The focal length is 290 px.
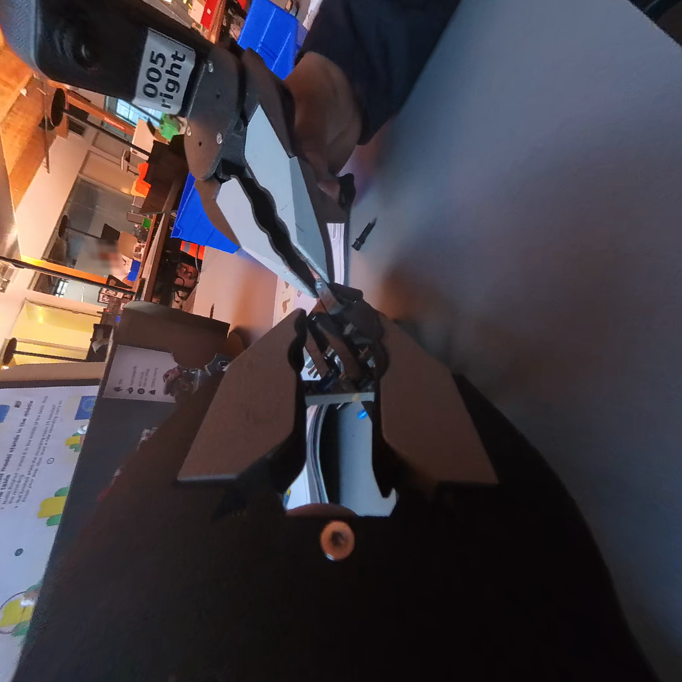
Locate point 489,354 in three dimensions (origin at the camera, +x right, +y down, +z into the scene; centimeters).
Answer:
(7.4, 0.7, 14.2)

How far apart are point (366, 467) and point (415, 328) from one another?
0.095m

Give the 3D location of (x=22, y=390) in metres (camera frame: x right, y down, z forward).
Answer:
(-0.403, 0.063, 0.363)

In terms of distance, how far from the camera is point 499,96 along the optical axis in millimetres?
172

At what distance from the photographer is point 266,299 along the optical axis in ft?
1.223

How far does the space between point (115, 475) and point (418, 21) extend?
422 millimetres

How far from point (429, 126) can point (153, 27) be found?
0.572 feet

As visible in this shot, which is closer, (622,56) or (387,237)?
(622,56)

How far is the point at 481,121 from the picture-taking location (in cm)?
17.7

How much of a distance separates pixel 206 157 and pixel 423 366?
19.1 cm

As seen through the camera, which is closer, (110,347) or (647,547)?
(647,547)

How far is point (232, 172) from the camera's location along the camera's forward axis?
18.5 centimetres

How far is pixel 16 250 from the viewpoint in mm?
4753

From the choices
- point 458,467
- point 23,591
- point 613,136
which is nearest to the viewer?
point 458,467

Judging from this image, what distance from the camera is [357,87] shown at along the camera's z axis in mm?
212

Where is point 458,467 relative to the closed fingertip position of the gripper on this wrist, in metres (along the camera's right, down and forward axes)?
(0.027, 0.044, -0.087)

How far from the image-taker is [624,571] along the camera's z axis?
9.4cm

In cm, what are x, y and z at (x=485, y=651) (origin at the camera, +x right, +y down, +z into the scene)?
(2.0, 4.2, 3.9)

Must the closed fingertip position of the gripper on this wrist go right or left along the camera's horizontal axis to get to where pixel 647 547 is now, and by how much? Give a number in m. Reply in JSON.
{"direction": "right", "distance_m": 0.098}

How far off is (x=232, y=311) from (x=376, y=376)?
422 millimetres

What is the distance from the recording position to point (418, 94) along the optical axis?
0.752 ft

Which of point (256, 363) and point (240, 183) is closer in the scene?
point (256, 363)

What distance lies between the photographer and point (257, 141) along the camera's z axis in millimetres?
157

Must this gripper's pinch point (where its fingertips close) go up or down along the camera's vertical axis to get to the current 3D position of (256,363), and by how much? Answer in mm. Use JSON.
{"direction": "down", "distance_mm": 22}

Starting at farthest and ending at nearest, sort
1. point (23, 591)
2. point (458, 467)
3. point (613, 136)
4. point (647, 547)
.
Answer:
point (23, 591) > point (613, 136) > point (647, 547) > point (458, 467)

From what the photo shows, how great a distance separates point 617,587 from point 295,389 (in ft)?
0.407

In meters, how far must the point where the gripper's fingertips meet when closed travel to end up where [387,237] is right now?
0.100
